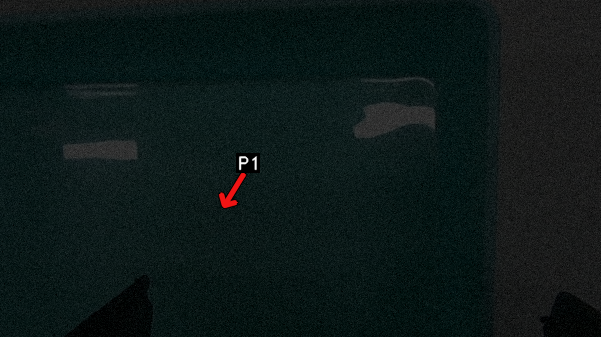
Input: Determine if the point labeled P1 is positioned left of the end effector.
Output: yes
